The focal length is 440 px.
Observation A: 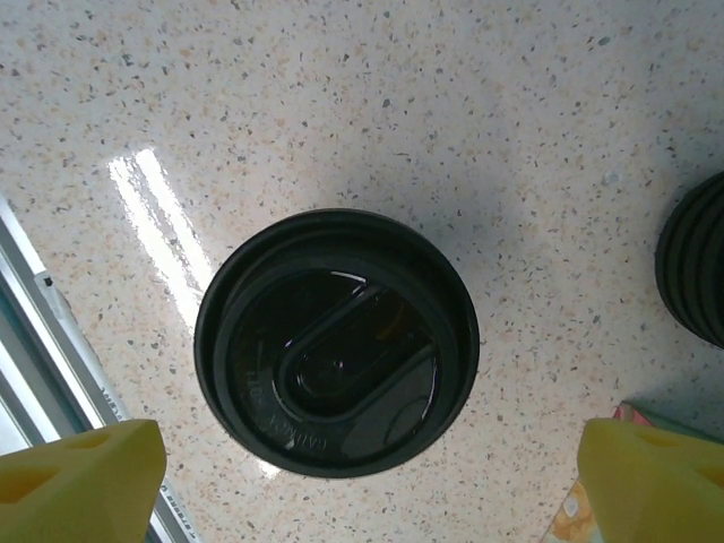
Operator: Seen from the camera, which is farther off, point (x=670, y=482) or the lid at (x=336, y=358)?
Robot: The lid at (x=336, y=358).
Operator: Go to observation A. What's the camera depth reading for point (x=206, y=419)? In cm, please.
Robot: Around 24.3 centimeters.
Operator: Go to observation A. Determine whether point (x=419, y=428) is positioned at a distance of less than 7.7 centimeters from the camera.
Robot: No.
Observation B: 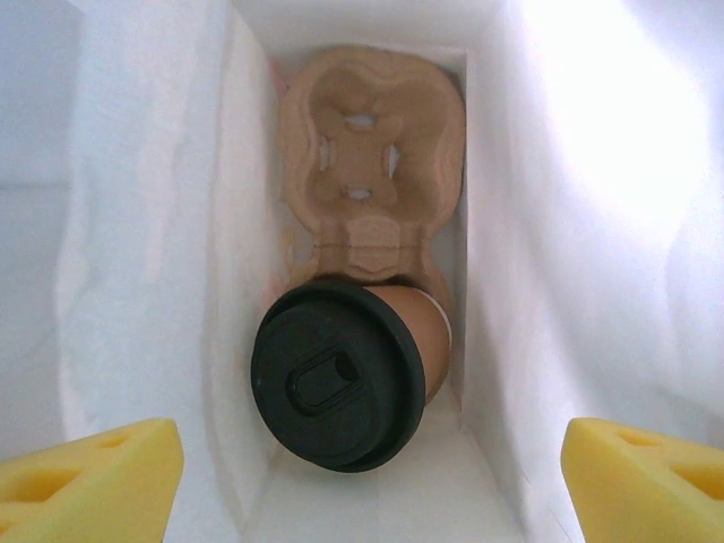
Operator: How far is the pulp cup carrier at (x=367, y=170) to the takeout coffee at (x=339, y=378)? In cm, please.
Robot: Around 14.1 centimeters.
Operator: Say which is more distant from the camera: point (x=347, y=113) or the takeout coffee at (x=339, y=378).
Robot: Point (x=347, y=113).
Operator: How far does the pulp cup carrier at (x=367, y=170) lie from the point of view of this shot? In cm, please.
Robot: Around 27.6 centimeters.
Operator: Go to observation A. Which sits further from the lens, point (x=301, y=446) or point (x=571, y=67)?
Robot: Point (x=571, y=67).
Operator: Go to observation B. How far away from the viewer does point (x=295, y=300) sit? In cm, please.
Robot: Around 20.2 centimeters.
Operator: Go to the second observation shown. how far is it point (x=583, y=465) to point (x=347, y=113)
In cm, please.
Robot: Around 23.2 centimeters.
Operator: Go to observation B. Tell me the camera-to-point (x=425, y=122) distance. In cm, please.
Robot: Around 26.4 centimeters.
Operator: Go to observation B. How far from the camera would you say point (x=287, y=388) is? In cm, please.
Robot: Around 19.5 centimeters.
